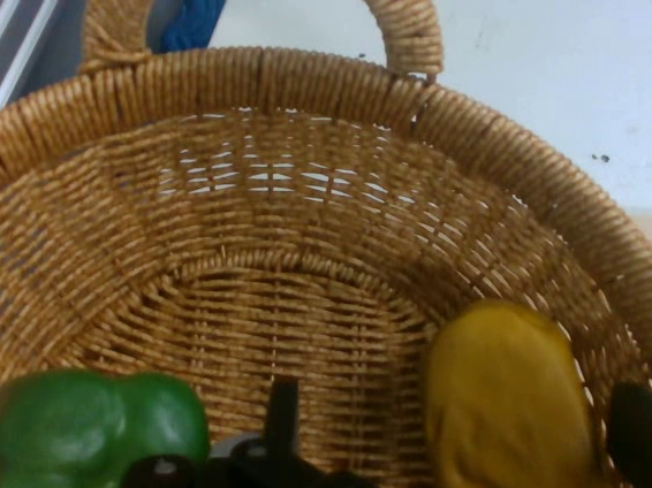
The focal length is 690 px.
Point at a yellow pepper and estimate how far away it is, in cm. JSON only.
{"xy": [507, 404], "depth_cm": 19.6}
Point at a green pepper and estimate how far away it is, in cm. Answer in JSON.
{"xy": [69, 456], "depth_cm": 16.6}
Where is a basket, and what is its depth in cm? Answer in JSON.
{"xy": [311, 172], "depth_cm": 25.0}
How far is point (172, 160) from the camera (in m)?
0.243
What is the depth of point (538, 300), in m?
0.228
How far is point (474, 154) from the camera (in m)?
0.219
